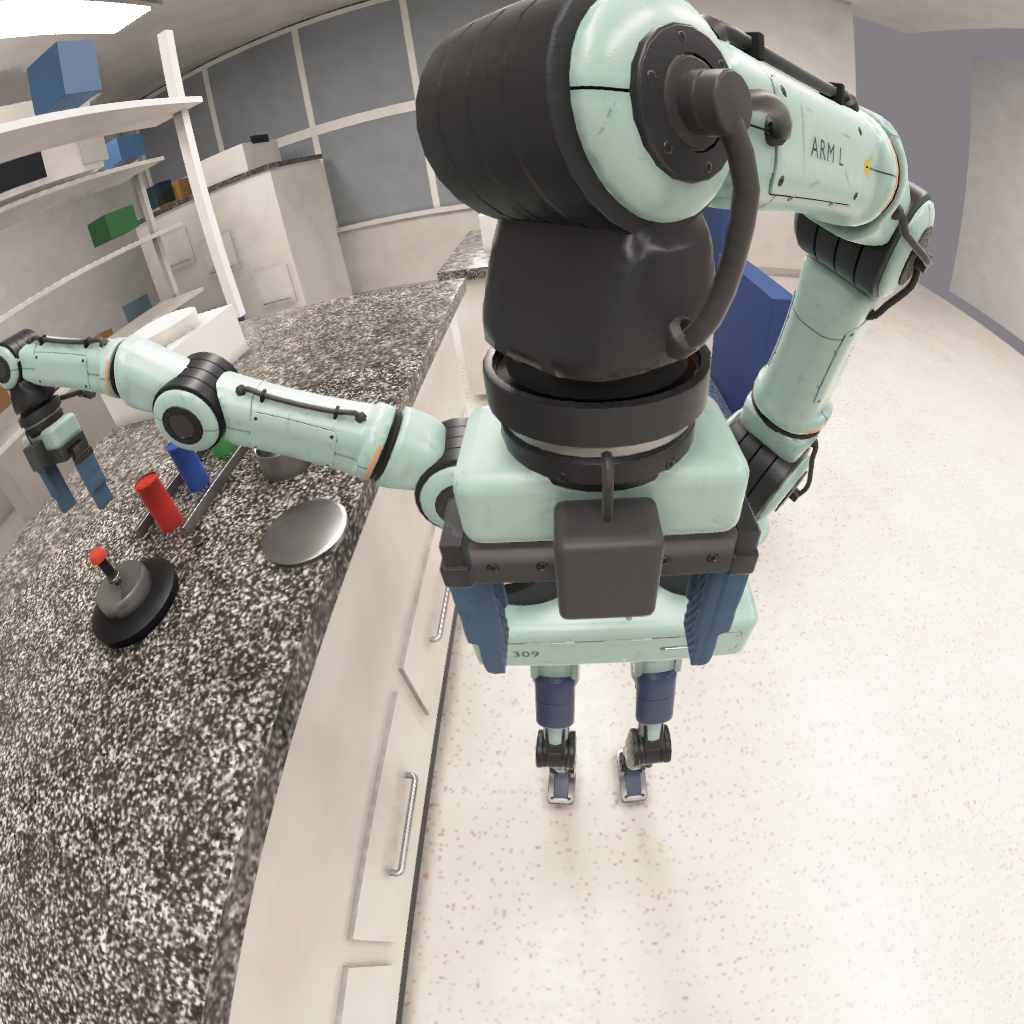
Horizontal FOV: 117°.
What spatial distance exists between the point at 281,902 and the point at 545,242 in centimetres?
82.8

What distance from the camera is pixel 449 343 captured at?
1.79 metres

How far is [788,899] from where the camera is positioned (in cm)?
88.3

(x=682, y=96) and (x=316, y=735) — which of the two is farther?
(x=316, y=735)

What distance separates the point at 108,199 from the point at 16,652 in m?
6.03

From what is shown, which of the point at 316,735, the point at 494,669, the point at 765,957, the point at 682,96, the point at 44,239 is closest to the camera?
the point at 682,96

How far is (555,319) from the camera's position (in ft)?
0.39

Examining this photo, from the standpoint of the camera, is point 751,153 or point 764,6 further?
point 764,6

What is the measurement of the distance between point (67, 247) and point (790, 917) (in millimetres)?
6901

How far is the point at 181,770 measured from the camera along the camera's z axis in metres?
0.46

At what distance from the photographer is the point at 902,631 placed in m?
1.40

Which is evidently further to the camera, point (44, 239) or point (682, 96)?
point (44, 239)

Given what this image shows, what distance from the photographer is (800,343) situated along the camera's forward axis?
350 millimetres

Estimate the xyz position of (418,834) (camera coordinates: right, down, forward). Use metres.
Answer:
(-0.247, 0.854, 1.124)

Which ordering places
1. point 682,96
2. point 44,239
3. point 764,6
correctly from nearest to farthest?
point 682,96, point 764,6, point 44,239

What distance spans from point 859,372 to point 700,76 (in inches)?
145.12

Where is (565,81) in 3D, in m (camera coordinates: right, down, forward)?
(0.010, -0.079, 0.068)

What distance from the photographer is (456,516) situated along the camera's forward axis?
19.9 centimetres

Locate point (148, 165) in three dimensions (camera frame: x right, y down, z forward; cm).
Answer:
(-253.4, -241.5, 224.4)

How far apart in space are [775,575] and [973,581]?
0.98 m

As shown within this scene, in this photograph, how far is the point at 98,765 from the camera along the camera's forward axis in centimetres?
45.3

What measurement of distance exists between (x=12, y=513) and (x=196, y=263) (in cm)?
283.9

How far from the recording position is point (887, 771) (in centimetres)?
106.3
